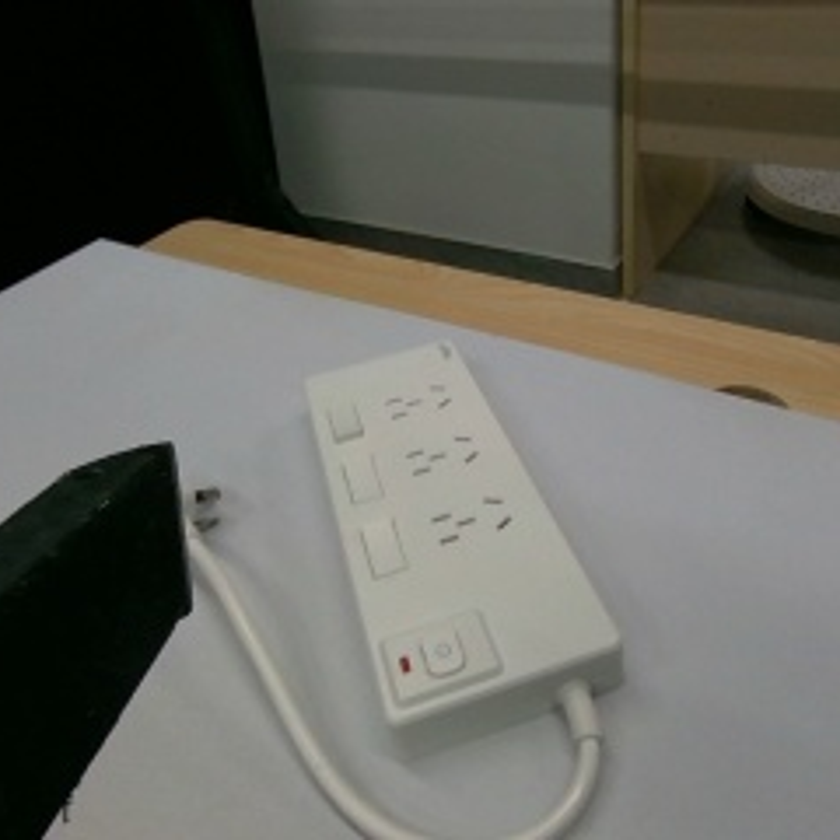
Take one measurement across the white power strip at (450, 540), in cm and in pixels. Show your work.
True span ~ 8.2 cm
Endpoints: (353, 567), (549, 514)
Span in the image = sqrt((549 - 353)**2 + (567 - 514)**2) = 203 px
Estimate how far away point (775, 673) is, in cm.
27.2
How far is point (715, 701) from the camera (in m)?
0.267
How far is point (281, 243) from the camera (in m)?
0.664
